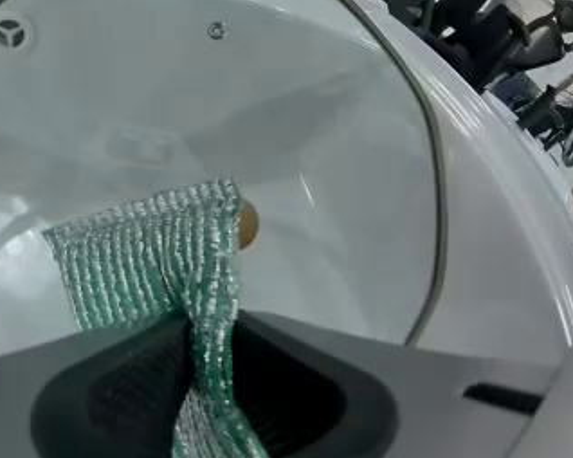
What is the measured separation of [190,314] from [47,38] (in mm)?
159

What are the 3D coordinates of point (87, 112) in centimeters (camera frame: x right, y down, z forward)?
(-12.5, -7.4, 13.2)

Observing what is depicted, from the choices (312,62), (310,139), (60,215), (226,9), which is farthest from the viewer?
(310,139)

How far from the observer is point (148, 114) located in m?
0.158

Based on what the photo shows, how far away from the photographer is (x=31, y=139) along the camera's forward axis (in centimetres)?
12.1

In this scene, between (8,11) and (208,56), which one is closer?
(8,11)

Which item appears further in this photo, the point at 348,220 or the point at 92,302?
the point at 348,220

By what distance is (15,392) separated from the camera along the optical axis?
0.121 feet

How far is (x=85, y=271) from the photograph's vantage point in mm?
89

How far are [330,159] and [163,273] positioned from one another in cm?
20.9

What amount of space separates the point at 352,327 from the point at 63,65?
0.300 m

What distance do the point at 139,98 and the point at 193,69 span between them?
41 millimetres

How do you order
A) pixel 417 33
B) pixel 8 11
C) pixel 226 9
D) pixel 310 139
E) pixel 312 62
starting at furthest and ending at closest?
pixel 417 33
pixel 310 139
pixel 312 62
pixel 226 9
pixel 8 11

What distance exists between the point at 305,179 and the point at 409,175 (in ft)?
0.328

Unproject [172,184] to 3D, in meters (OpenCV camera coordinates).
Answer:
(-0.094, -0.036, 0.210)

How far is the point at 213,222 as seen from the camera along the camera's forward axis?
4.01 inches

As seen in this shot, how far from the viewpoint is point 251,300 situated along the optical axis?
228mm

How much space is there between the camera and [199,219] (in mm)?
100

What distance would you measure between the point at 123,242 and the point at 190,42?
0.126 metres

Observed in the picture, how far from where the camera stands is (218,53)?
0.483 ft

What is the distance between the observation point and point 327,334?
0.089 m

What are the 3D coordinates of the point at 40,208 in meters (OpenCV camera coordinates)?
(-0.176, -0.009, 0.145)
